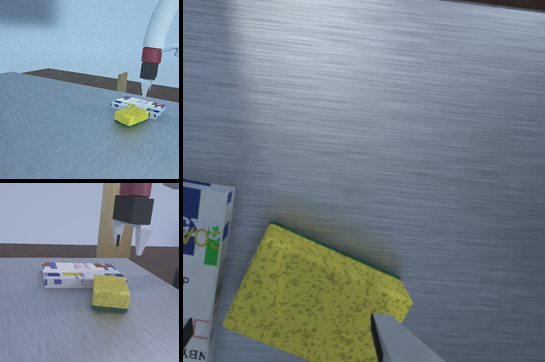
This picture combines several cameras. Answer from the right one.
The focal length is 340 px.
- Along the viewing direction, how far away is the sponge seen at x=314, y=301? (in cm)
- roughly 19.4 cm
- Taking the surface at x=227, y=7 as the reference, how far behind it is the surface at x=464, y=248 in depth? (in cm)
- roughly 4.7 cm
- In this picture, how far from the camera is the surface at x=259, y=23? (in cm)
- roughly 19.5 cm
- How far off is the surface at x=282, y=275 from whoever took this picture? (in cm)
- roughly 18.9 cm
- Can you tell how far the surface at x=535, y=23 is from the camera? (in cm)
- roughly 21.8 cm
- Quick one: depth of the surface at x=287, y=175? (in cm)
- roughly 21.3 cm
